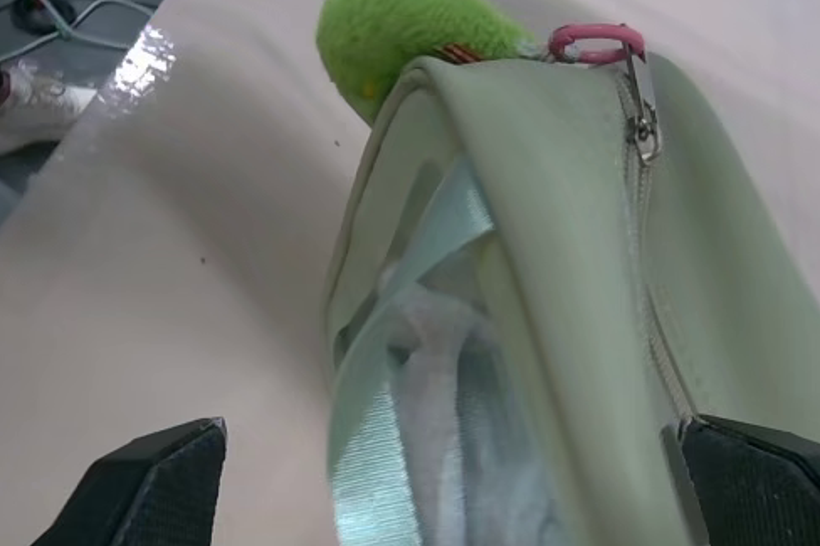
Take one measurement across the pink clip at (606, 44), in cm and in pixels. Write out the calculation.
Actual size ~ 2.3 cm
Opposite edges: (548, 44), (644, 44)
Apparent size = 644 - 548 = 96 px
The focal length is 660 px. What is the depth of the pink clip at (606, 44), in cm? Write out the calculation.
Distance = focal length * actual size / apparent size = 660 * 2.3 / 96 = 15.8 cm
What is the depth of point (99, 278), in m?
0.27
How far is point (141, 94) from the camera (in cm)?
31.5
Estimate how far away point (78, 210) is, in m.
0.28
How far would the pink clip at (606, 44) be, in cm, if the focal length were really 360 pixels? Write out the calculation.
Distance = focal length * actual size / apparent size = 360 * 2.3 / 96 = 8.6 cm
